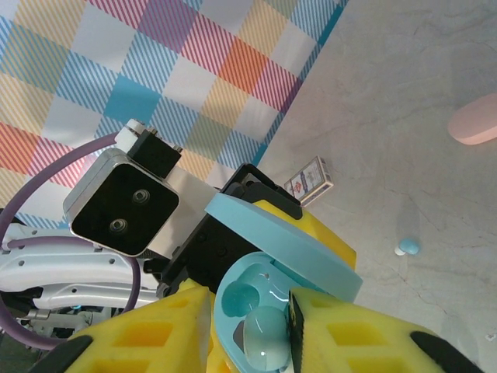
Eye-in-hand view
Operator: Estimate where the light blue earbud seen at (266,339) is relative to the camera in 3D, returning x, y, z in cm with axes x right, y down, z forward.
Robot: (0.6, 4.2, 8.3)
